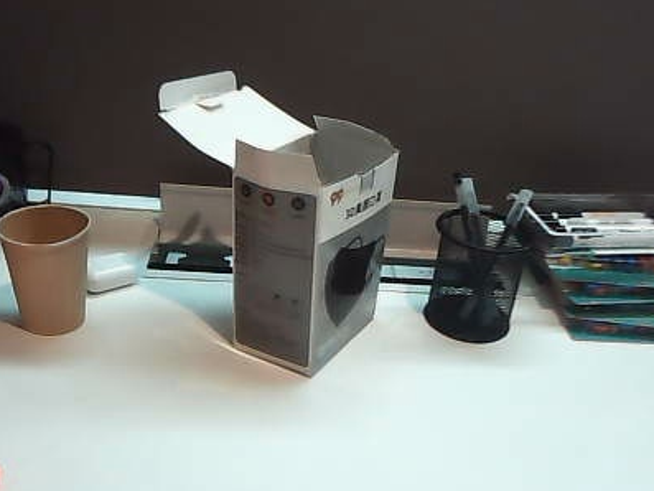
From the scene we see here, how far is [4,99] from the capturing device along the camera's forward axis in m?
0.802

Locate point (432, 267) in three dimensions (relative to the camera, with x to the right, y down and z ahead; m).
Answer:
(0.115, 0.024, 0.817)

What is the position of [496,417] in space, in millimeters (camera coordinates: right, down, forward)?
(136, 138, 594)

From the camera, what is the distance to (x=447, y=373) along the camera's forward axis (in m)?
0.641

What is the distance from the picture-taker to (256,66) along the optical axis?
79.4cm

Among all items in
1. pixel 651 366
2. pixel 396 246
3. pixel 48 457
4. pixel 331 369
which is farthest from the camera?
pixel 396 246

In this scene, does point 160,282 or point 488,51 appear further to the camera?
point 488,51

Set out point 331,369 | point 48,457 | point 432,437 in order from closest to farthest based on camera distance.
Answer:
point 48,457
point 432,437
point 331,369

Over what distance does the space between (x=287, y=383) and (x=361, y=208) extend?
0.155 meters

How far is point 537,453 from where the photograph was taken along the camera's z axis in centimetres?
55.9

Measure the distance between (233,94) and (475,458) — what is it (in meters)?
0.368

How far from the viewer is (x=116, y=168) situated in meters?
0.846

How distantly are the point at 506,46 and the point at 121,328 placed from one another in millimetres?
481

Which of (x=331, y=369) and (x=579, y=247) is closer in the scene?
(x=331, y=369)

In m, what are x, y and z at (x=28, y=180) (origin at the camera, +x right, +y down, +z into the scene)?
(-0.333, -0.072, 0.842)

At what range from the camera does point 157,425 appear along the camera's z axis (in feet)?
1.802

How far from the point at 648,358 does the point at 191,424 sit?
42.1cm

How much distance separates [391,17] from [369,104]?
0.093 meters

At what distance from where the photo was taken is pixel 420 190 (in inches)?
34.06

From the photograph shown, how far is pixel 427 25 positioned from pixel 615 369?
38.6 centimetres

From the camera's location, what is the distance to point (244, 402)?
0.581 meters

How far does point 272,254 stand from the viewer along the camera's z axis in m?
0.585
